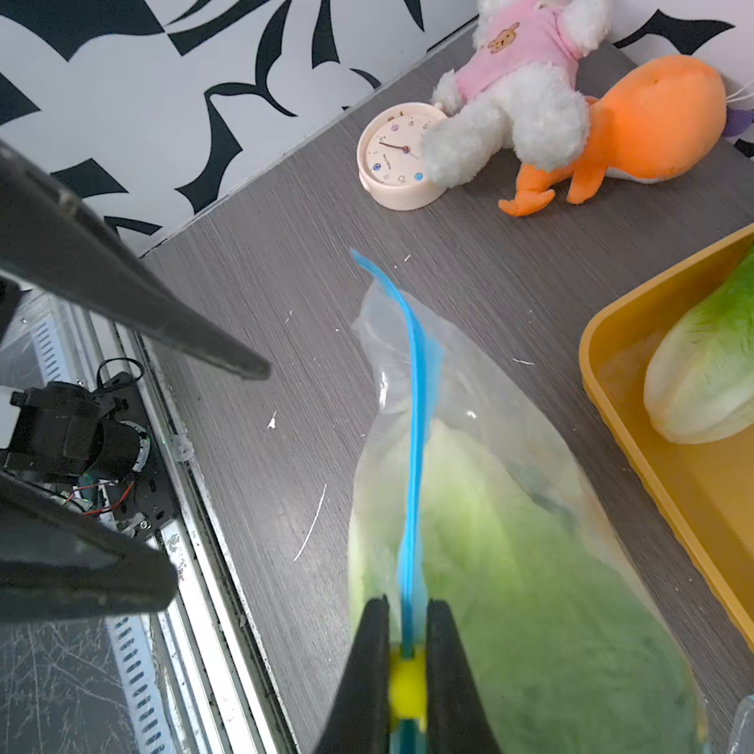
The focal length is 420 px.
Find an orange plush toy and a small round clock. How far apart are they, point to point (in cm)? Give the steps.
Orange plush toy: at (660, 116), depth ≈ 39.7 cm
Small round clock: at (391, 171), depth ≈ 51.8 cm
Difference across the image ≈ 26.0 cm
Depth difference = 51.8 - 39.7 = 12.1 cm
Straight-line distance = √(difference across the image² + depth difference²) = √(26.0² + 12.1²) = 28.7 cm
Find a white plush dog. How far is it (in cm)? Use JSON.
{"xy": [513, 103], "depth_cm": 44.1}
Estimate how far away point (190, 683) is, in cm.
42.1
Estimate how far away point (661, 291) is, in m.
0.379
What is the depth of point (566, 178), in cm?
49.8
